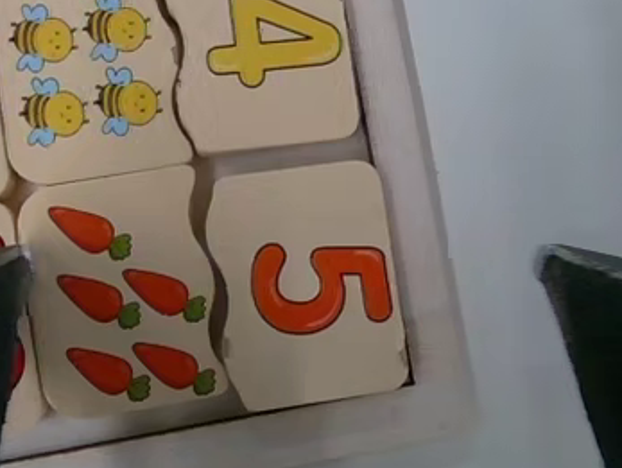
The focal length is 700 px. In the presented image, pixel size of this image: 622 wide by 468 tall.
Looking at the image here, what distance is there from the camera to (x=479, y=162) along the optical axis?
119mm

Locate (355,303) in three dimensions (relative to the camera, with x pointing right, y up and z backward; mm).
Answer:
(7, -11, -114)

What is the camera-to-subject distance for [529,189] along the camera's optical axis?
0.12m

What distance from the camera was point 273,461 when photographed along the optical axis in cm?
11.4

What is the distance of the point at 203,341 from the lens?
0.11 m

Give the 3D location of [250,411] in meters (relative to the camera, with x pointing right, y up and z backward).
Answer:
(-0.010, -0.029, -0.113)

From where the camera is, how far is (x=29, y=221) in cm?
10.4

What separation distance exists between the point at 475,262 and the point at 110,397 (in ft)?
0.21

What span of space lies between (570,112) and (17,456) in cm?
10.7

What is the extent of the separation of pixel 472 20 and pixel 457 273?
0.04m

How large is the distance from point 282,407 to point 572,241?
0.06m

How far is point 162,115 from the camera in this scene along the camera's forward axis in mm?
108

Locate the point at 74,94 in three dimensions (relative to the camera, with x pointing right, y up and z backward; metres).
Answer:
(-0.037, 0.022, -0.106)

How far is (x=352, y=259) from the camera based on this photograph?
11.3cm

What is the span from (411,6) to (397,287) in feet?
0.15

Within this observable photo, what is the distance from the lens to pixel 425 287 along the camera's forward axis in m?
0.12

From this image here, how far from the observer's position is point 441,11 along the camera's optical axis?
4.66 inches

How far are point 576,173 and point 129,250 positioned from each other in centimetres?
7.5
